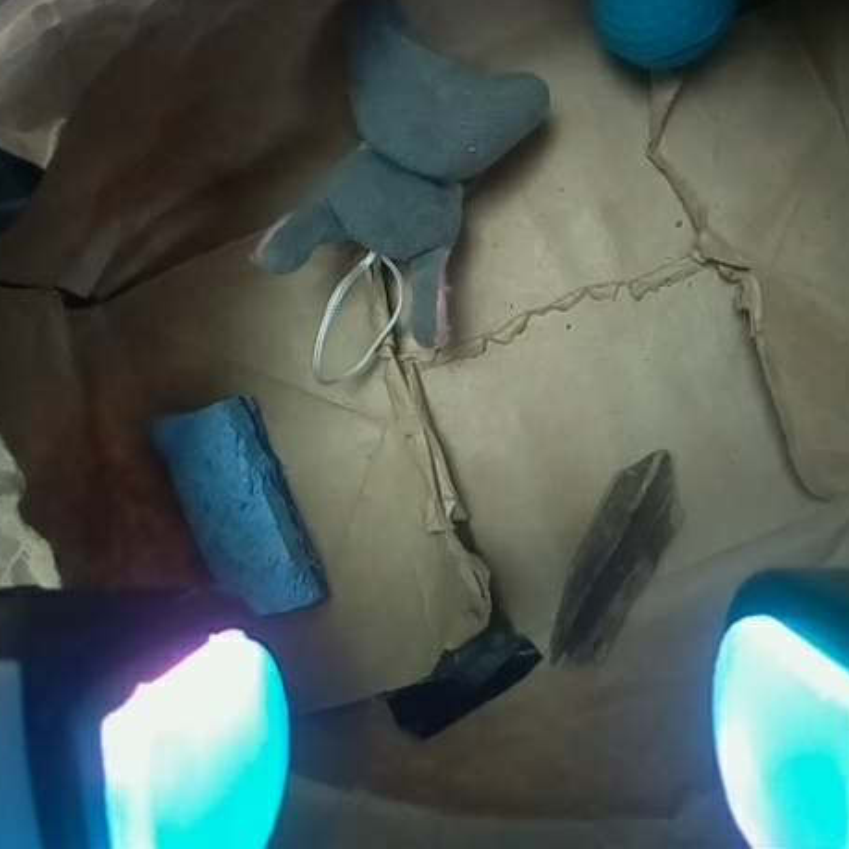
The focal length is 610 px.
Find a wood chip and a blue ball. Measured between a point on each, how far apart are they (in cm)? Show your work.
Wood chip: at (620, 557), depth ~ 19.0 cm
Blue ball: at (661, 8), depth ~ 15.2 cm
Offset in the image plane ~ 15.0 cm
Depth offset = 19.0 - 15.2 = 3.8 cm
Distance = sqrt(offset in the image plane**2 + depth offset**2) = sqrt(15.0**2 + 3.8**2) = 15.5 cm
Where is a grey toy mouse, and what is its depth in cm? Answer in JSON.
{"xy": [404, 148], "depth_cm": 16.0}
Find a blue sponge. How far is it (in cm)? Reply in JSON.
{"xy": [237, 498], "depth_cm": 18.1}
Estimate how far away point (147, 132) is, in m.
0.159
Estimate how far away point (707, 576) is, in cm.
19.1
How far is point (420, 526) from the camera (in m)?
0.194
